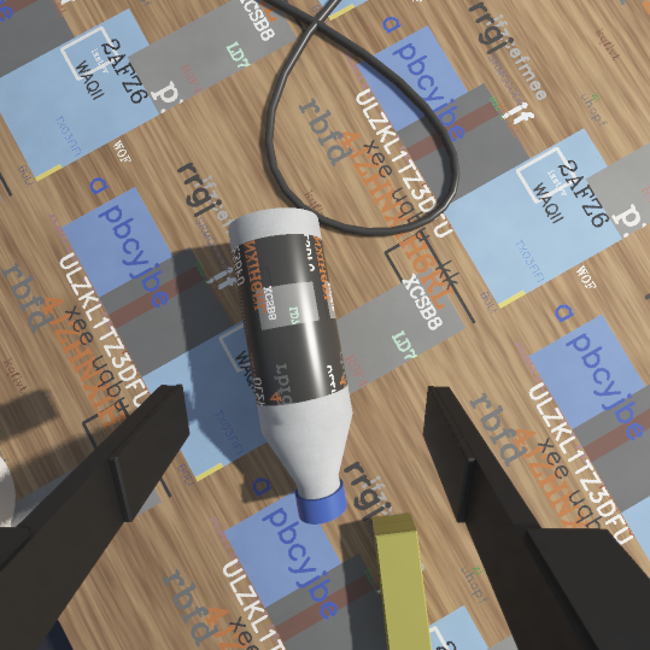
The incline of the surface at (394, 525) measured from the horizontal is 90°.
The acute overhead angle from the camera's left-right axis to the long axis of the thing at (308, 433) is 80°.
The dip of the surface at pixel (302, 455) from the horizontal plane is 25°.
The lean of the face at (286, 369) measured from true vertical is 85°.
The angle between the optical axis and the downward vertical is 3°.
